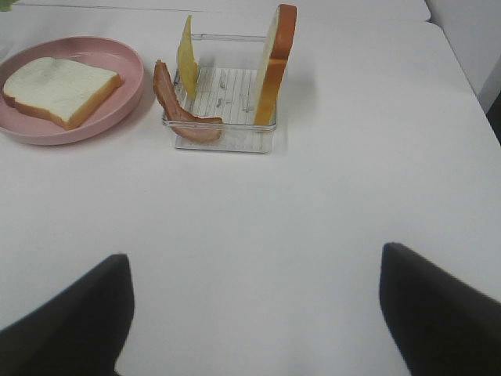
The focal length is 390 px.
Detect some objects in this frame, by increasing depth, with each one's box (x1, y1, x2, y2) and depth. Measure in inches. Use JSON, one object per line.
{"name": "bread slice", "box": [253, 4, 297, 125], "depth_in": 16.5}
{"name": "bread slice", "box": [2, 57, 121, 130], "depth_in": 20.0}
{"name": "yellow cheese slice", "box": [177, 15, 198, 99], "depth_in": 20.7}
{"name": "pink plate", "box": [0, 37, 144, 145], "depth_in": 23.1}

